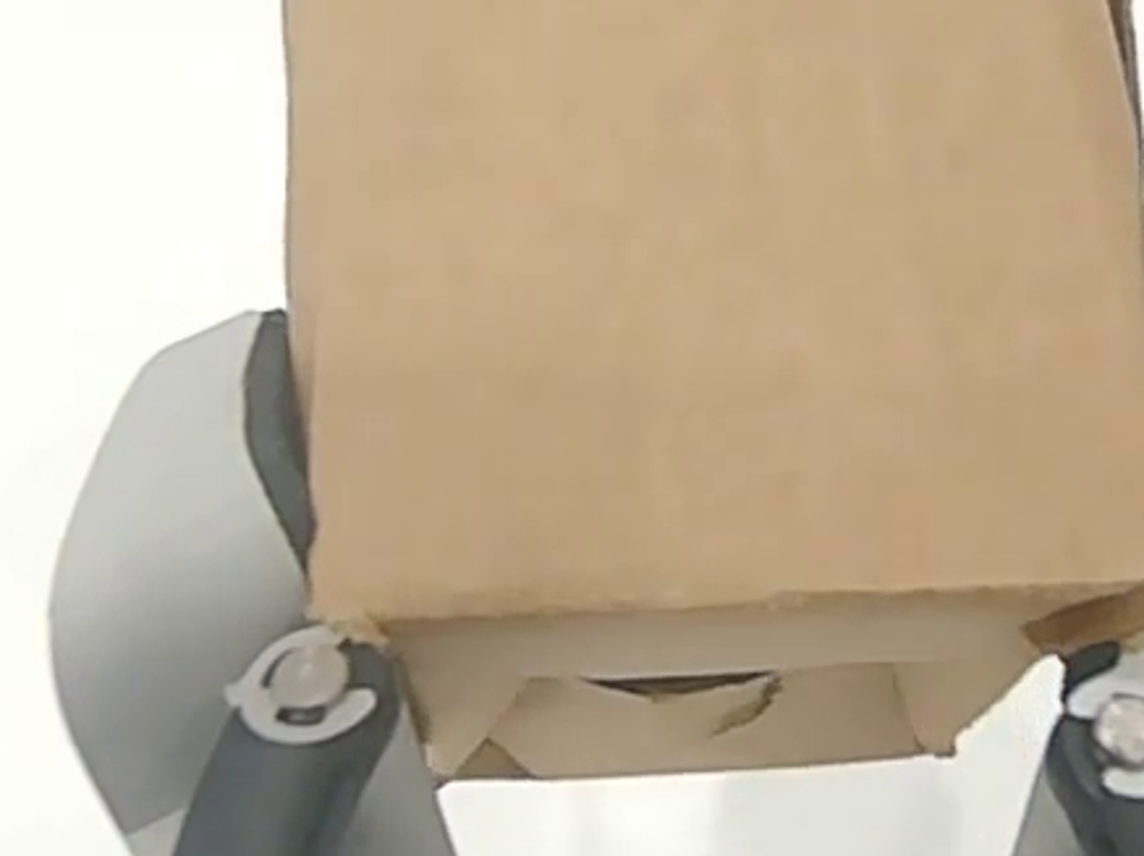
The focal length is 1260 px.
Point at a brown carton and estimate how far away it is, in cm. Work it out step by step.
Position in the image: (734, 386)
Edges: (292, 303), (1141, 255)
Size in the image = √((1141 − 292)² + (303 − 255)²) = 850 px
Actual size ≈ 7.1 cm
Depth = focal length × actual size / size in the image = 1260 × 7.1 / 850 = 10.5 cm
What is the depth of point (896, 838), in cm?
32.7
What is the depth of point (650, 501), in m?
0.099
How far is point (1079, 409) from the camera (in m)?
0.102
